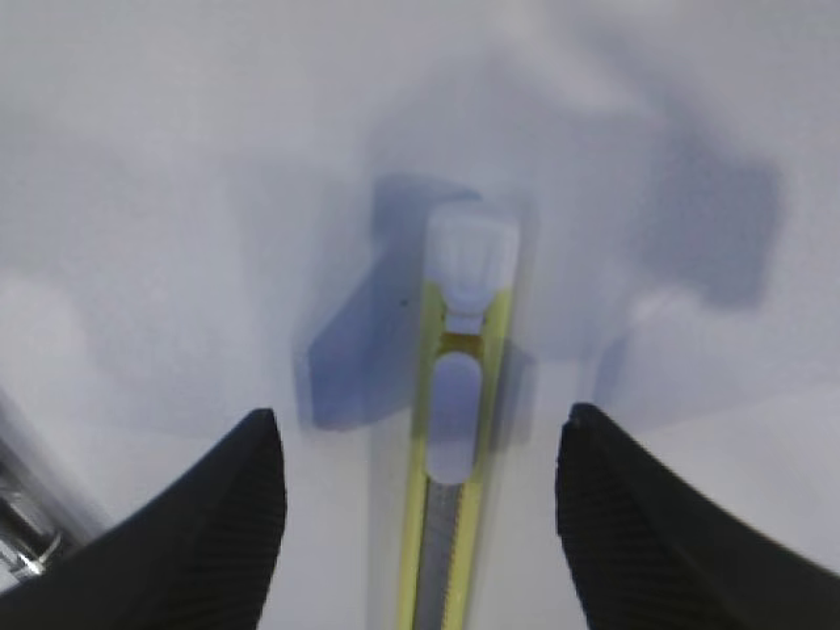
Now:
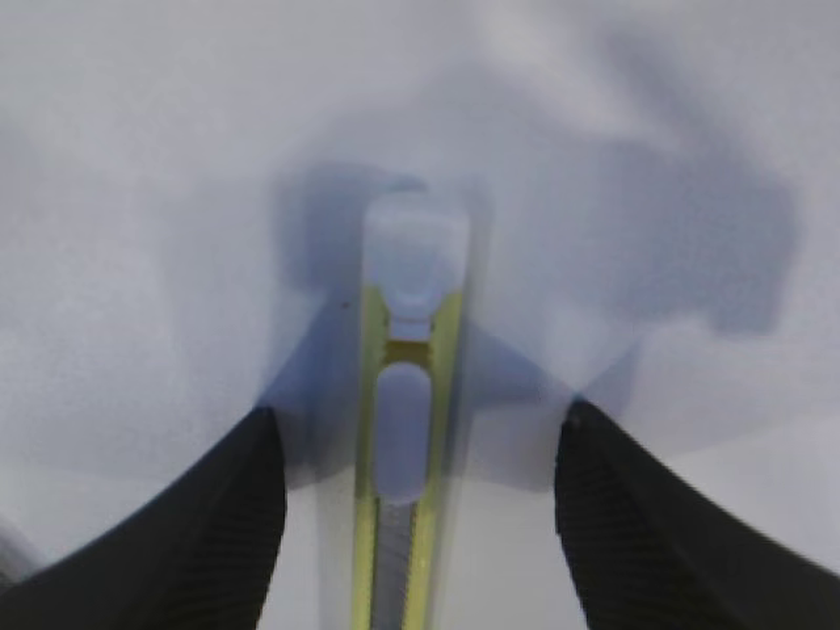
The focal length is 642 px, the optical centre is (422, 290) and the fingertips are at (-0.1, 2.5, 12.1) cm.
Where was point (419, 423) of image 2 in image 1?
[469, 408]
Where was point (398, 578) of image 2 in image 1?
[442, 559]
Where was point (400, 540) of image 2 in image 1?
[447, 521]
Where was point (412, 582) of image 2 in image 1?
[456, 563]
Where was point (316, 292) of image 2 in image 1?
[380, 289]
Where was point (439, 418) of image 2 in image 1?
[487, 404]
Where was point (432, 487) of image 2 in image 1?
[478, 468]
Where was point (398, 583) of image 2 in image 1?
[442, 565]
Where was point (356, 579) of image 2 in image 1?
[404, 559]
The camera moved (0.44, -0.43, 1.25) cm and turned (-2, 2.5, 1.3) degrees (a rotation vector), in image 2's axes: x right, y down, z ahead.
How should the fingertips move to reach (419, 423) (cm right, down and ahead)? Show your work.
In image 1: (469, 408)
Lens distortion: small
Corrected for the turn = (469, 408) rotated by (2, -2.5, -1.3) degrees = (443, 384)
Disparity in y = 384 - 423 = -39 px
Pixels from centre = 384 - 290 = 94 px
Depth = (focal length · move down - pixels from centre · move ahead) / disparity = (642 · (-0.43) - 94 · 1.25) / (-39) = (-276.06 - 117.5) / (-39) = -393.56 / (-39) = 10.1 cm
Right of the camera = (x - centre x) · depth / focal length = (419 - 422) · 10.1 / 642 = 0.0 cm
Down from the camera = (y - centre y) · depth / focal length = (423 - 290) · 10.1 / 642 = 2.1 cm
Offset = (right, down, depth) - fingertips = (0.0, 2.1, 10.1) - (-0.1, 2.5, 12.1) = (0.1, -0.4, -2.0) cm
Is that point where the fingertips would close? maybe
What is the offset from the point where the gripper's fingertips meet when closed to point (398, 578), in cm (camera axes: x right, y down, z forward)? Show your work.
In image 1: (442, 559)
Lens distortion: small
Corrected for the turn = (442, 559) rotated by (2, -2.5, -1.3) degrees = (420, 533)
Disparity in y = 533 - 578 = -45 px
Pixels from centre = 533 - 290 = 243 px
Depth = (focal length · move down - pixels from centre · move ahead) / disparity = (642 · (-0.43) - 243 · 1.25) / (-45) = (-276.06 - 303.75) / (-45) = -579.81 / (-45) = 12.9 cm
Right of the camera = (x - centre x) · depth / focal length = (398 - 422) · 12.9 / 642 = -0.5 cm
Down from the camera = (y - centre y) · depth / focal length = (578 - 290) · 12.9 / 642 = 5.8 cm
Offset = (right, down, depth) - fingertips = (-0.5, 5.8, 12.9) - (-0.1, 2.5, 12.1) = (-0.4, 3.3, 0.8) cm
Is that point where the fingertips would close? no
